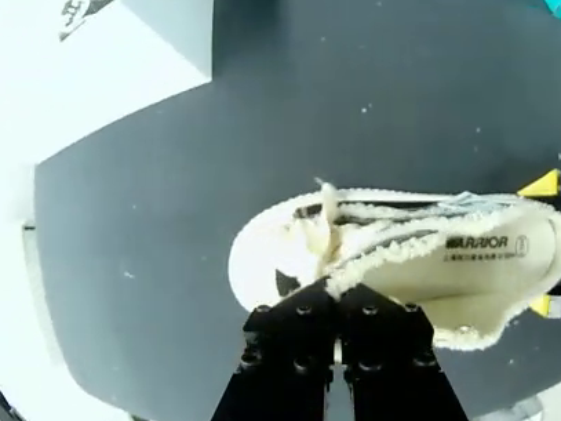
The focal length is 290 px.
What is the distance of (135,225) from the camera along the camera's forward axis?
0.29 meters

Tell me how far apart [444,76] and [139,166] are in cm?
31.1

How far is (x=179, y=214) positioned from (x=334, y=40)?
0.22 meters

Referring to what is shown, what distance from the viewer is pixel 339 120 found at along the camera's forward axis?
0.750ft

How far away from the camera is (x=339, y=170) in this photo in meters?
0.23

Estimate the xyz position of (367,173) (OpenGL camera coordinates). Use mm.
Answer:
(68, 29, -222)

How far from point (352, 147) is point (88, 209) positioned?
319mm

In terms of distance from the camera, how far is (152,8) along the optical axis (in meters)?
0.16

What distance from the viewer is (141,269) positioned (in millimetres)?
284

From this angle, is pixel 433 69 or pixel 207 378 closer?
pixel 433 69

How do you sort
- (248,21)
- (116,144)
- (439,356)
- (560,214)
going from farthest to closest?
(116,144) > (248,21) > (439,356) > (560,214)

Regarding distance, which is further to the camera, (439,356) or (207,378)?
(207,378)

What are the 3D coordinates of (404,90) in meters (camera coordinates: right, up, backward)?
(0.102, 0.100, -0.213)

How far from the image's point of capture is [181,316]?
0.889 ft

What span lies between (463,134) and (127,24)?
0.900 feet

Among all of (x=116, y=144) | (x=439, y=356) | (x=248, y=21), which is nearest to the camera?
(x=439, y=356)

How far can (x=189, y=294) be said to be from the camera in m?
0.27

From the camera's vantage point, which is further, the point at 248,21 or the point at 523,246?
the point at 248,21

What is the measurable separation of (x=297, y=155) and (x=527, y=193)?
19.1cm

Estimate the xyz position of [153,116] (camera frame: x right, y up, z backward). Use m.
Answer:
(-0.140, 0.094, -0.282)

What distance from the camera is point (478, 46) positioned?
19.1cm

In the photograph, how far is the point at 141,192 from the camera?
0.931 feet

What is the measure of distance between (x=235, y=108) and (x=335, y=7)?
139 mm
